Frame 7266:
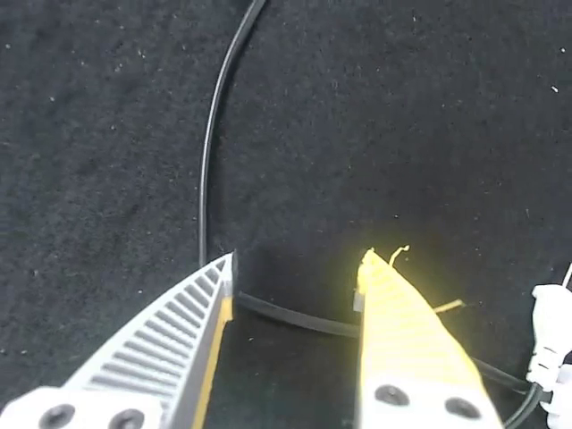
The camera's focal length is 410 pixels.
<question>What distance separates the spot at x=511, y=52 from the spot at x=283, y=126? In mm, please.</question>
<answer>111</answer>
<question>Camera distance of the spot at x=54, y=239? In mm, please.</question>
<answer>133</answer>
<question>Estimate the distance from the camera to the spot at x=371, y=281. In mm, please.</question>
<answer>116</answer>
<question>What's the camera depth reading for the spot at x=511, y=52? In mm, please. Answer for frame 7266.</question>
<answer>180</answer>
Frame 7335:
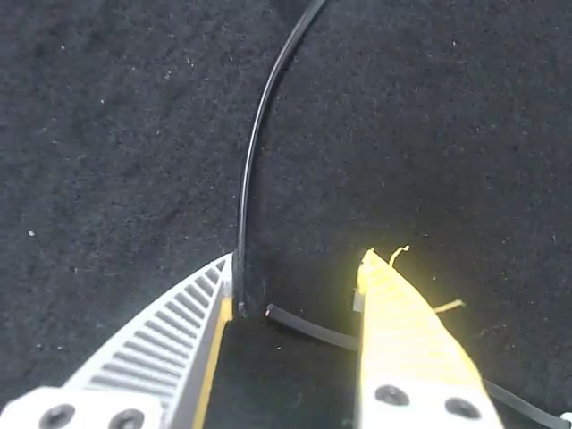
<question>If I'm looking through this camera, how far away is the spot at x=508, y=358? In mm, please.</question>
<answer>166</answer>
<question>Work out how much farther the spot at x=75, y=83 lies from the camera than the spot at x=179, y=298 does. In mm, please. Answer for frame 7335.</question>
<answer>34</answer>
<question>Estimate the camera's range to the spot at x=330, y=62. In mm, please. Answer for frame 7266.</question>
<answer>160</answer>
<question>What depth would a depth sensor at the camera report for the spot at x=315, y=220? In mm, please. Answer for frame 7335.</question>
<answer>153</answer>
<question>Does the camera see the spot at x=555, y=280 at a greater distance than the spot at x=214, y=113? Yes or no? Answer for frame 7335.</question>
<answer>yes</answer>
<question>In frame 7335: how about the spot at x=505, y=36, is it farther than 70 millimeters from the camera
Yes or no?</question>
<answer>yes</answer>
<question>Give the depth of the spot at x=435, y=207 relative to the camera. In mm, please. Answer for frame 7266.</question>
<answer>165</answer>
